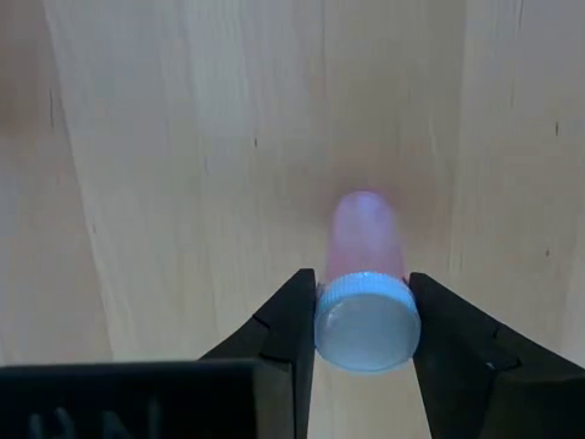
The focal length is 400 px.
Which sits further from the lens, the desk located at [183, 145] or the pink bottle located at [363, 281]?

The desk

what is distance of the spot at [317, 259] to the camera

Approx. 15.2 centimeters

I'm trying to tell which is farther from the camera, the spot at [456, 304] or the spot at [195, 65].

The spot at [195, 65]

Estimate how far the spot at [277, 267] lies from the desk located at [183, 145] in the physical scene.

Approx. 5.7 centimeters

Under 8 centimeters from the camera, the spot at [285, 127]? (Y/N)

N

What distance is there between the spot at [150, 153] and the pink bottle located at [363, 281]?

Approx. 9.9 centimeters

